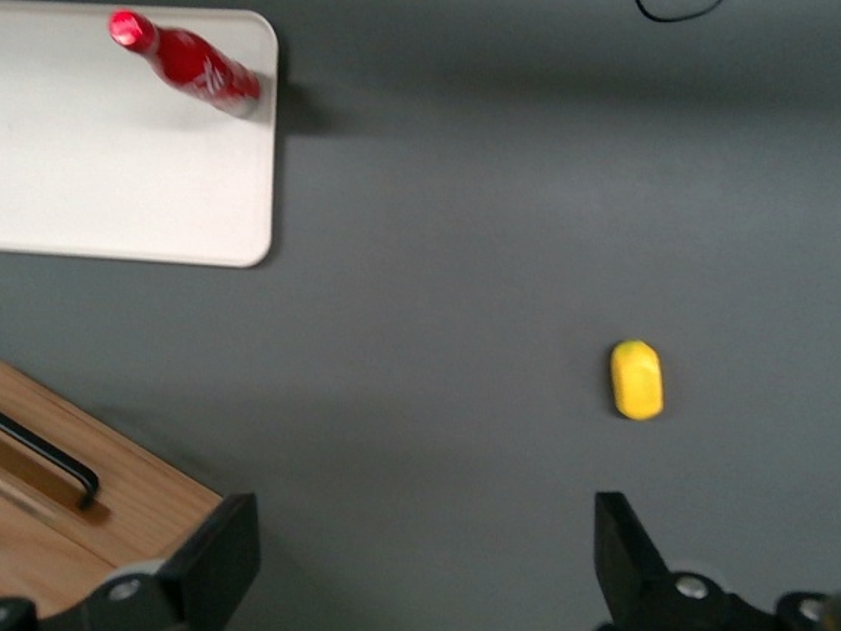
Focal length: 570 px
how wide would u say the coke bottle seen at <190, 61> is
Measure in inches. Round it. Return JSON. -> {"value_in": 2}
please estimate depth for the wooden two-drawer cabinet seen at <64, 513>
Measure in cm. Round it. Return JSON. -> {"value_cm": 51}
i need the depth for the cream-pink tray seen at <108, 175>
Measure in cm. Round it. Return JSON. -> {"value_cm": 63}
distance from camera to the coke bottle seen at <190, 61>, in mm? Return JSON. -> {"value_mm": 483}
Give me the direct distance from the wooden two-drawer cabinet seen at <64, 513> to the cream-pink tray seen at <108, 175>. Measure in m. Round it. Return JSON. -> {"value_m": 0.35}
